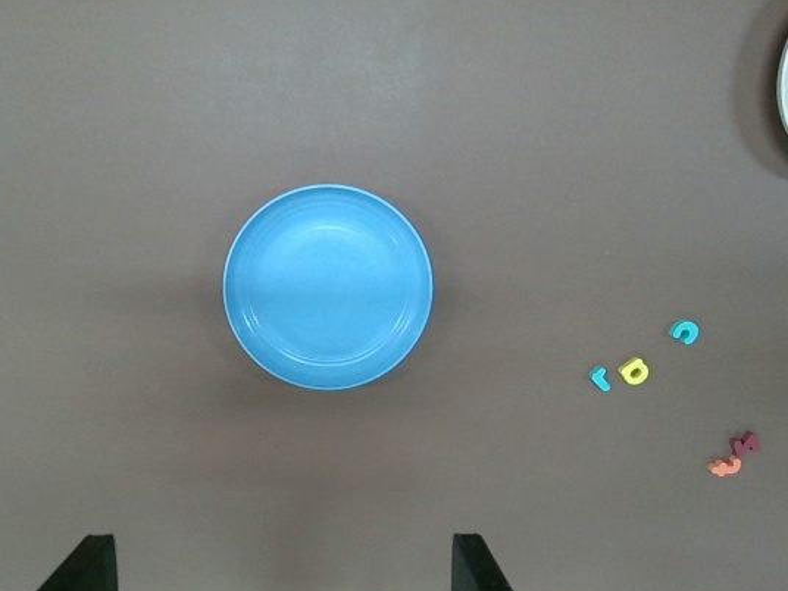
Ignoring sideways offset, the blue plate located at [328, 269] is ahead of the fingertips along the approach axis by 40 centimetres.
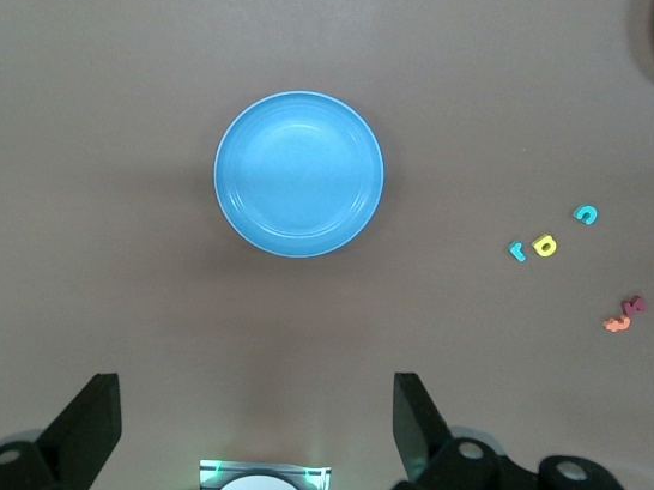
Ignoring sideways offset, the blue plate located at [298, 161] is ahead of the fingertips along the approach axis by 40 centimetres.
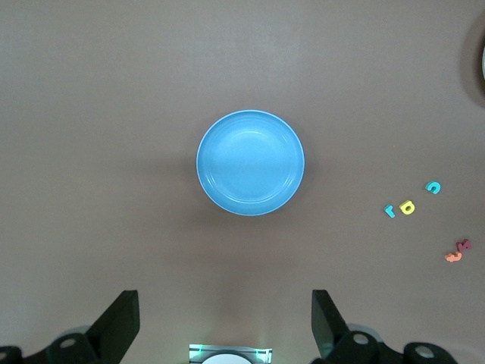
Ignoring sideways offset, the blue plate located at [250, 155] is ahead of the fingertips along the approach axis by 40 centimetres.
